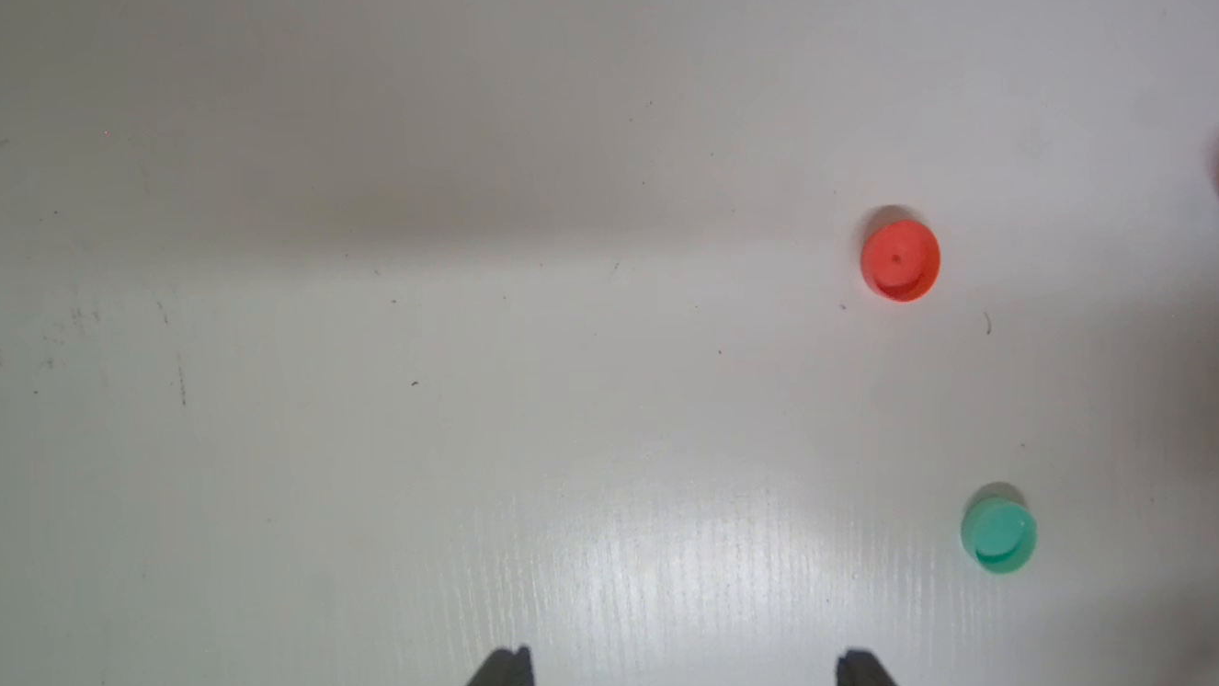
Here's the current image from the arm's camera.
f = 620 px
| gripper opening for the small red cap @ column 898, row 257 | 2.7 cm |
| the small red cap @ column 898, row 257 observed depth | 21.7 cm |
